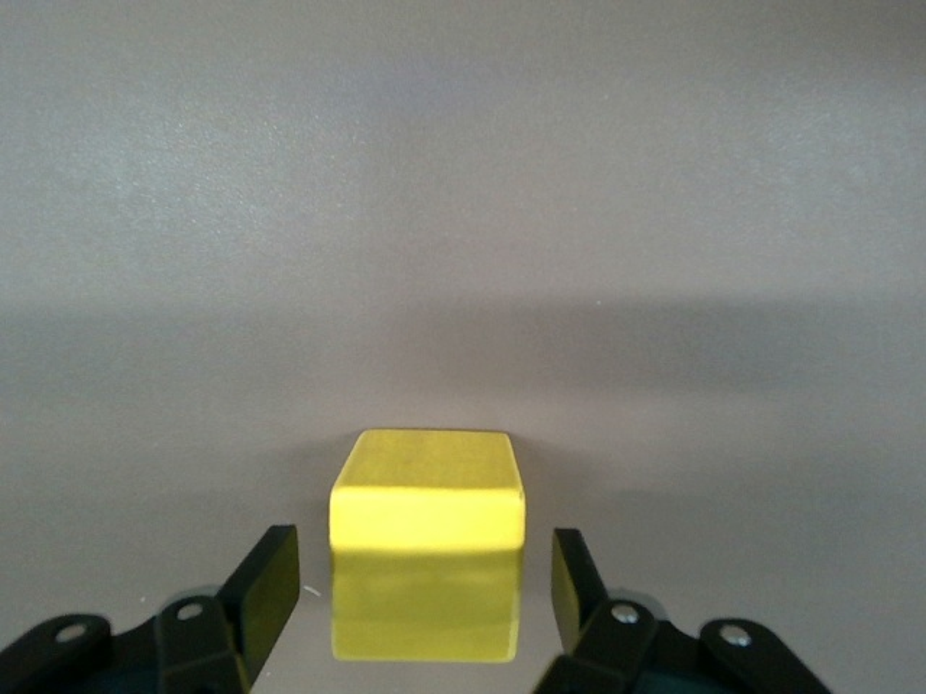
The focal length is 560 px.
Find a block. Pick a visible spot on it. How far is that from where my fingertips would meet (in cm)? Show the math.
Where the fingertips would meet: at (429, 552), depth ~ 16.4 cm
Block: at (426, 519), depth ~ 14.1 cm
Ahead = object depth - fingertip depth = 14.1 - 16.4 = -2.3 cm
Right of the fingertips ~ 0.1 cm
Down from the fingertips ~ -1.7 cm
Straight-line distance = sqrt(ahead**2 + right**2 + down**2) = sqrt((-2.3)**2 + 0.1**2 + (-1.7)**2) = 2.9 cm
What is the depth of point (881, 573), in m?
0.198
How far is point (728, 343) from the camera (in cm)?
18.4
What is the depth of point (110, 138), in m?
0.174
